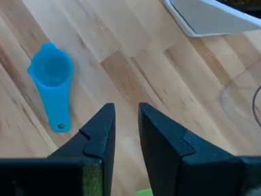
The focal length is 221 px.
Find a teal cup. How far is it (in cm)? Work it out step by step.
Pixel: (50, 73)
Edge pixels: (50, 42), (50, 126)
Span in pixels = 126 − 42 = 84 px
Real span ≈ 13.0 cm
Depth = focal length × real span / span in pixels = 221 × 13.0 / 84 = 34.2 cm
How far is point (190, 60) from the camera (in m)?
0.34
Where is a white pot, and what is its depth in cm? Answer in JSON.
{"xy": [226, 8], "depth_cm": 20.6}
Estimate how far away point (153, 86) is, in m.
0.34
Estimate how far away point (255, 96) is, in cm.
33.1
